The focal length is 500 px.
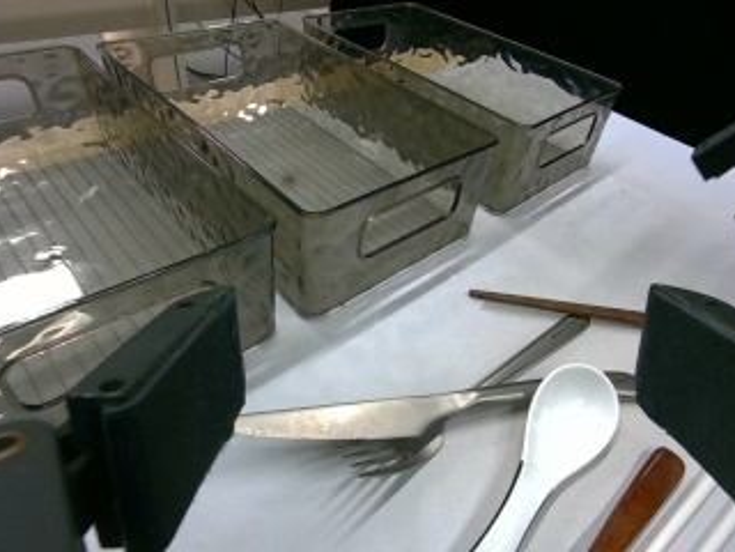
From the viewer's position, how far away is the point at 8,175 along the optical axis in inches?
14.47

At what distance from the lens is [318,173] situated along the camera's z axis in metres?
0.405

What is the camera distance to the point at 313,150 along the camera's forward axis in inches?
17.01

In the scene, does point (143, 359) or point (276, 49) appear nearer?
point (143, 359)

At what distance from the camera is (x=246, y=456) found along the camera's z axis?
0.231 meters

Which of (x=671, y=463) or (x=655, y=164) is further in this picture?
(x=655, y=164)

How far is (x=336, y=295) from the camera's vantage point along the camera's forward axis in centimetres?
29.3

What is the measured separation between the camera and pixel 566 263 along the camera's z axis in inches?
13.87

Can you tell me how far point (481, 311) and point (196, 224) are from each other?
185mm

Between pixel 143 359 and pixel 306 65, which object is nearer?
pixel 143 359

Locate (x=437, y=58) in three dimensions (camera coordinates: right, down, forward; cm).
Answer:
(7.7, -23.9, 54.3)

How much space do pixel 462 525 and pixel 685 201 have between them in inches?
14.72

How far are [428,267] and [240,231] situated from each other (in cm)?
12.9

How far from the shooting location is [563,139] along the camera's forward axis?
15.28 inches

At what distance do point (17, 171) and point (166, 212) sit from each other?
0.119 metres

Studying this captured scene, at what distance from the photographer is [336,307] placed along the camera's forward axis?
0.302 m

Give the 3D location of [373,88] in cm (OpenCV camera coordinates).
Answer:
(0.5, -15.0, 39.9)

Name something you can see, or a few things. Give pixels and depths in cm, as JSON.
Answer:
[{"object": "knife", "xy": [375, 415], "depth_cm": 23.3}]
